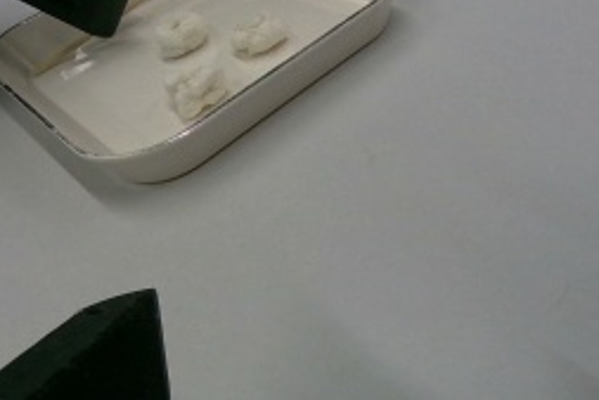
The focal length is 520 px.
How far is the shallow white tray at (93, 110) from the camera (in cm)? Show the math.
Actual size: about 16.3 cm
Edges: (17, 115), (375, 37)
Size in pixels = sqrt((375 - 17)^2 + (115 - 37)^2) = 366 px
Distance = focal length * actual size / size in pixels = 520 * 16.3 / 366 = 23.2 cm
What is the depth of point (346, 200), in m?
0.163
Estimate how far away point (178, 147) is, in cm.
16.9
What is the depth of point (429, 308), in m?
0.134
